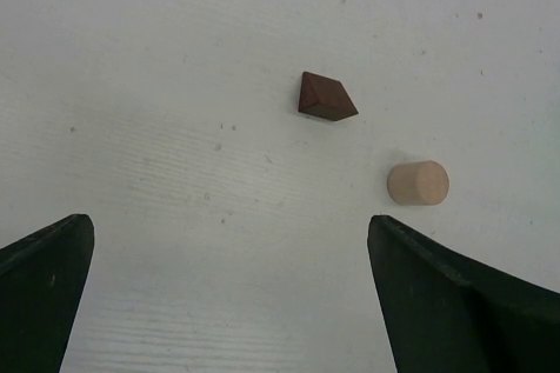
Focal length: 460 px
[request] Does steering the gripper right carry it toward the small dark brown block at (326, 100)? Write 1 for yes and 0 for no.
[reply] 1
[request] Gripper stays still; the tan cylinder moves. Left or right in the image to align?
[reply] Left.
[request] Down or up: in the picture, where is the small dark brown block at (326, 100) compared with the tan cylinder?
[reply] Up.
